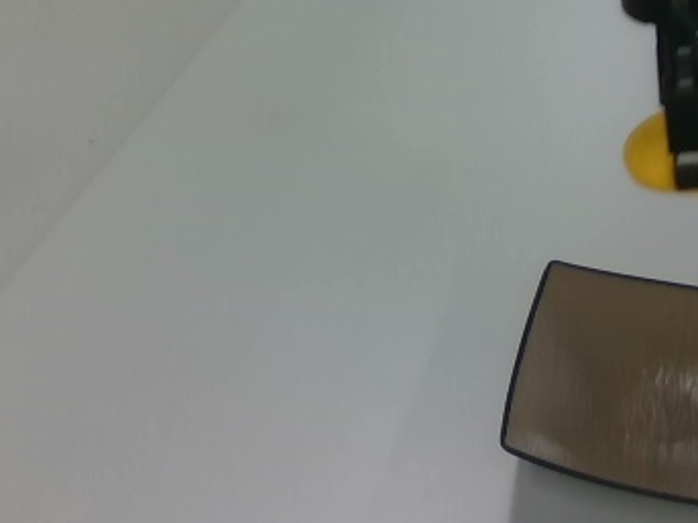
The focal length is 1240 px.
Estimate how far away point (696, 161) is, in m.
0.82
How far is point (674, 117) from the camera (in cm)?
78.5
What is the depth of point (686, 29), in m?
0.78
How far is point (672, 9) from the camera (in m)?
0.78
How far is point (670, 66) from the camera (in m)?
0.79
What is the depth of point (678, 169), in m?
0.84
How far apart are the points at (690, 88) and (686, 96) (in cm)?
0.7
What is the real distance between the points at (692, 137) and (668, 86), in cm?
4.7
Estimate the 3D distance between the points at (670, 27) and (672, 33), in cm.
0.4
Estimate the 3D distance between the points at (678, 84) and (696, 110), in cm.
2.3
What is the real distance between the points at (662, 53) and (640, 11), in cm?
3.9
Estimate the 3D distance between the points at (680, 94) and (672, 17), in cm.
4.9
